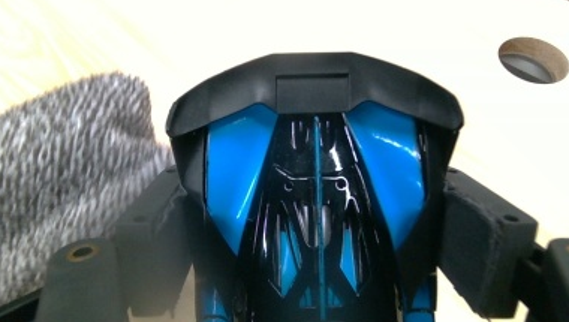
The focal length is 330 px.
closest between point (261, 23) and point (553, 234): point (553, 234)
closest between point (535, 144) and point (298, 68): point (298, 68)
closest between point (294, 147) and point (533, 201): point (294, 147)
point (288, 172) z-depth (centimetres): 7.6
